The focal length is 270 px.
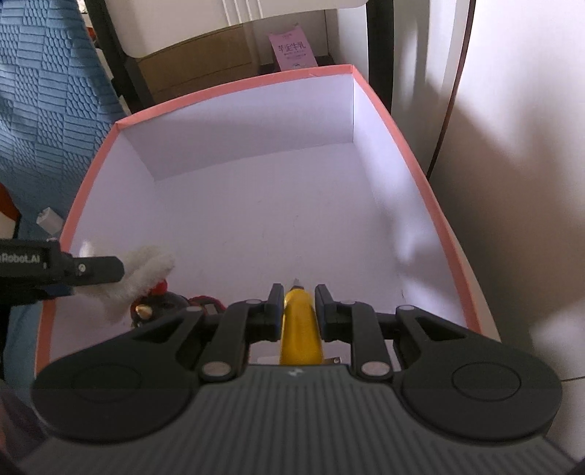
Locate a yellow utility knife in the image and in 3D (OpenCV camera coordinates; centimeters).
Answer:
(300, 329), at (0.2, 4.0, 10.4)

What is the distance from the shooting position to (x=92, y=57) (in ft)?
0.68

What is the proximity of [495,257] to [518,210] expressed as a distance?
8.2 cm

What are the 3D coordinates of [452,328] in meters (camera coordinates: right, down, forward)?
(0.048, 0.031, 0.070)

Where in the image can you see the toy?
(150, 266)

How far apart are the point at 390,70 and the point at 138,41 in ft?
1.04

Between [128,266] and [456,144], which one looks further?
[456,144]

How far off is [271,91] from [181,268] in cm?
22.8

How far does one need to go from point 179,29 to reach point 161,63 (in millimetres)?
669

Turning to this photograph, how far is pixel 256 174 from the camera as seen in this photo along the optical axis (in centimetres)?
34.6

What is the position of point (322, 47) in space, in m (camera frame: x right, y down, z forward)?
(0.125, -0.852, 1.073)

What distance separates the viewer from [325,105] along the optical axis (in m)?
0.31

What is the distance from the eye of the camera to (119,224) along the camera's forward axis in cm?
26.2

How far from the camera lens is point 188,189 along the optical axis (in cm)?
34.8

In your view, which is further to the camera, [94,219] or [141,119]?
[141,119]

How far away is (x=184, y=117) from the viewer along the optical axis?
29.0 cm

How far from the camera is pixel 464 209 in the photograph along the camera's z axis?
1.122ft

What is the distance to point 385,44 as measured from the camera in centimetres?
27.1

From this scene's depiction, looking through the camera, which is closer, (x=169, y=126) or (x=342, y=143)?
(x=169, y=126)
